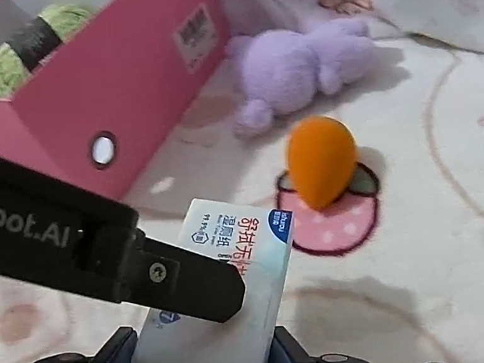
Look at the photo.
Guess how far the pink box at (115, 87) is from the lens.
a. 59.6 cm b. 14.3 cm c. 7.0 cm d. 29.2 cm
d.
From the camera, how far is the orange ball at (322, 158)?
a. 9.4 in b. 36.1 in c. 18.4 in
a.
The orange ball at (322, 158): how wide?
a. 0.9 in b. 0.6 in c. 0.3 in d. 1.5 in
d.
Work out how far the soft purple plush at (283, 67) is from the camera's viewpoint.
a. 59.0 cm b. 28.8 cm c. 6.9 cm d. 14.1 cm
b.
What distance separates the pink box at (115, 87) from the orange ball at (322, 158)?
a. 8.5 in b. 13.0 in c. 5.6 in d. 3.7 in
c.
